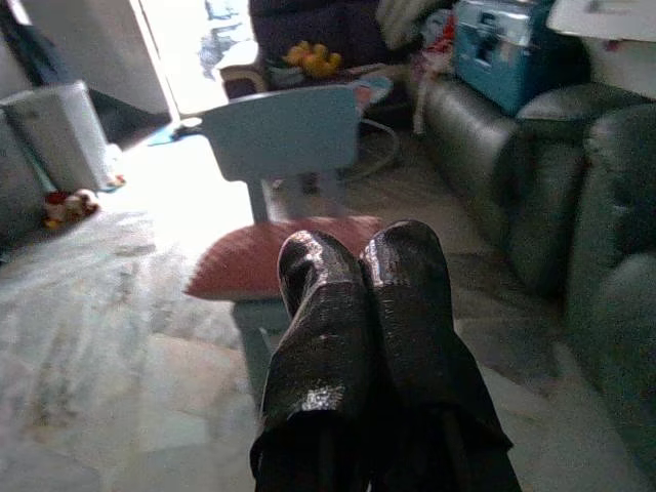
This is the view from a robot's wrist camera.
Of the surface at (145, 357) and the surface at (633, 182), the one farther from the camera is the surface at (145, 357).
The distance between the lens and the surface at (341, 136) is 87.5 cm.
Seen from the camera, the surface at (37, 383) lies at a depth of 105.7 cm.
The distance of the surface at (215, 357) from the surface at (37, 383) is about 46.3 cm.
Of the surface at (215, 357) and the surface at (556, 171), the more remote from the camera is the surface at (215, 357).
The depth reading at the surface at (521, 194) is 94.8 cm.
